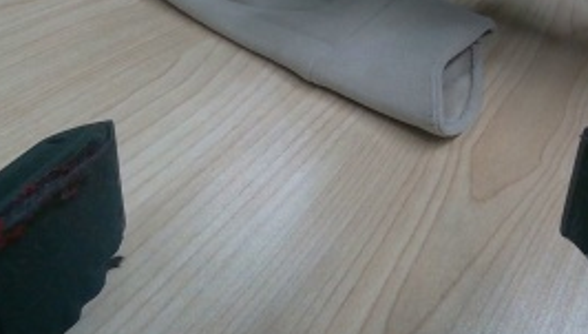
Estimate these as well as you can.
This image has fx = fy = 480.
Depth estimate for the surface at (x=359, y=151), please. In m, please.

0.172 m.

camera to the surface at (x=306, y=69) distance pls
In m, please.

0.193 m.

How far from the camera would you say the surface at (x=186, y=321) is? In m, please.

0.130 m.

Estimate depth: the surface at (x=237, y=118). In m, please.

0.180 m.

If I'm looking through this camera, how far away is the surface at (x=403, y=109)? In m, please.

0.175 m.

Tell me the distance from the camera to the surface at (x=40, y=268). In m, please.

0.067 m.

What depth does the camera see the surface at (x=100, y=237) at? In m, please.

0.081 m.

